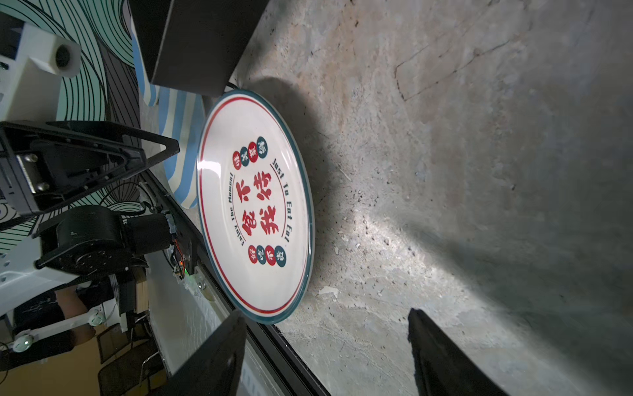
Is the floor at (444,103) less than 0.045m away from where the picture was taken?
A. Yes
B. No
B. No
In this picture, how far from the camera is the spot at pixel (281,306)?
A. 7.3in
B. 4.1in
A. 7.3in
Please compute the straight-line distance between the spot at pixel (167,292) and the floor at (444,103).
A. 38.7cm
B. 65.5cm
B. 65.5cm
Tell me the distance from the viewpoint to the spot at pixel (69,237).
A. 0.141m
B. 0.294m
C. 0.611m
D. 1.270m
B. 0.294m
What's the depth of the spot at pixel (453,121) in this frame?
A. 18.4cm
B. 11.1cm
B. 11.1cm
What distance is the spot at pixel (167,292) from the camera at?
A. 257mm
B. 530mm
B. 530mm
